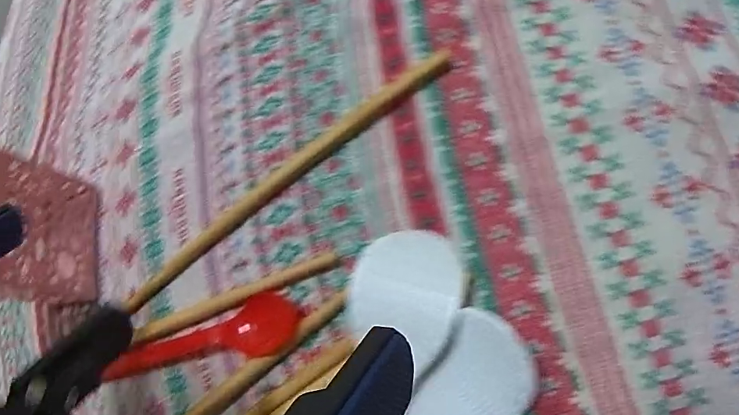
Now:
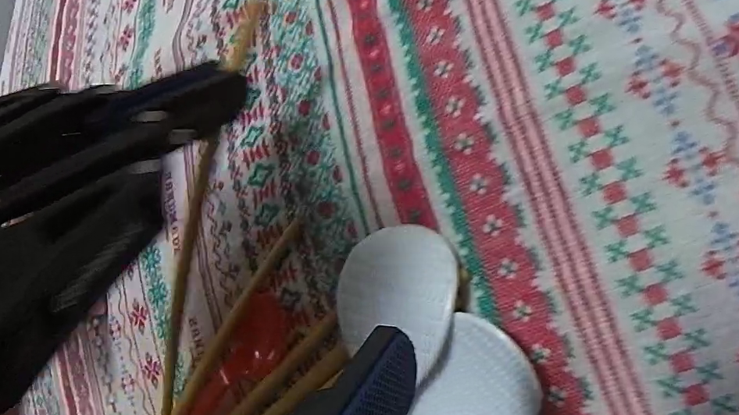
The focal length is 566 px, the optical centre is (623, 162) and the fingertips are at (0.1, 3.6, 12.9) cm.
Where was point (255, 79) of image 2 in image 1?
[278, 88]
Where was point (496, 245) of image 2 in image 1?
[501, 251]
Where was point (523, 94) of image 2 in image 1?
[532, 122]
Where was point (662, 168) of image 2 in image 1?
[651, 191]
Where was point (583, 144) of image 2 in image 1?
[583, 168]
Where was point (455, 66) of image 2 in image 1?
[472, 94]
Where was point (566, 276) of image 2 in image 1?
[563, 280]
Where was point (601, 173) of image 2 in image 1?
[598, 193]
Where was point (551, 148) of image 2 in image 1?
[555, 169]
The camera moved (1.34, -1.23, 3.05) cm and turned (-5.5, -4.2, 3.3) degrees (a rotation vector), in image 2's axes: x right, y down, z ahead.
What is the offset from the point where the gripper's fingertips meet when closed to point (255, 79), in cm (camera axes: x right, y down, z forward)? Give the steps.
Same point in image 1: (278, 88)
Lens distortion: too large to triangulate
Depth ≈ 21.4 cm
Right of the camera ≈ -16.6 cm
Down from the camera ≈ -3.7 cm
From the fingertips = (right, down, depth) − fingertips = (-16.6, -3.7, 21.4) − (0.1, 3.6, 12.9) = (-16.7, -7.3, 8.5) cm
Would the fingertips close on that exact spot? no
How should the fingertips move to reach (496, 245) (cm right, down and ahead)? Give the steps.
Same point in image 1: (501, 251)
Lens distortion: small
Corrected for the turn = (501, 251) rotated by (5.5, 4.2, -3.3) degrees = (549, 201)
Shift in x = 549 − 496 = 53 px
Pixels from centre = 549 − 623 = -74 px
Depth = (focal length × move right − pixels from centre × move ahead) / shift = (566 × 1.34 − (-74) × 3.05) / 53 = (758.44 − (-225.7)) / 53 = 984.14 / 53 = 18.6 cm
Right of the camera = (x − centre x) × depth / focal length = (496 − 623) × 18.6 / 566 = -4.2 cm
Down from the camera = (y − centre y) × depth / focal length = (245 − 162) × 18.6 / 566 = 2.7 cm
From the fingertips = (right, down, depth) − fingertips = (-4.2, 2.7, 18.6) − (0.1, 3.6, 12.9) = (-4.3, -0.9, 5.7) cm
Would the fingertips close on that exact spot? no
